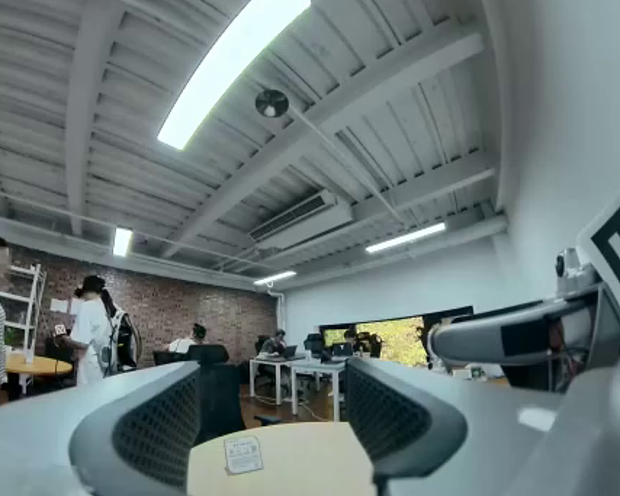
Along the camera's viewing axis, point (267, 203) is 2.96 m out.
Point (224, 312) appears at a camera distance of 4.75 m.
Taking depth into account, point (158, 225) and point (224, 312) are 2.60 m apart.
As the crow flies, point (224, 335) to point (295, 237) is 3.06 m.
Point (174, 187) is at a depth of 2.35 m.
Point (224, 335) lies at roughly 4.56 m from the camera.
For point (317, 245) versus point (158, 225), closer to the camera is point (158, 225).
